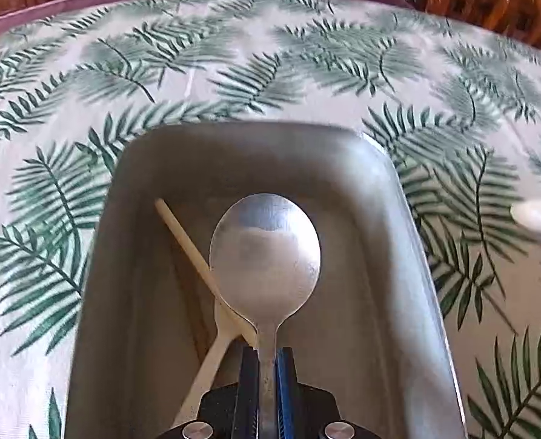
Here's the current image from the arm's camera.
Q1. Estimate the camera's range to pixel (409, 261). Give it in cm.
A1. 13.8

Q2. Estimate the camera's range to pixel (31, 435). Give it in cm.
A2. 11.8

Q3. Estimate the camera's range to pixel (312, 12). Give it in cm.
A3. 43.7

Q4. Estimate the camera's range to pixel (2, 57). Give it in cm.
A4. 35.5

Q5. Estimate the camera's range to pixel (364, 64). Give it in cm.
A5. 34.2

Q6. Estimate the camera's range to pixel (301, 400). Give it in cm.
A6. 8.6

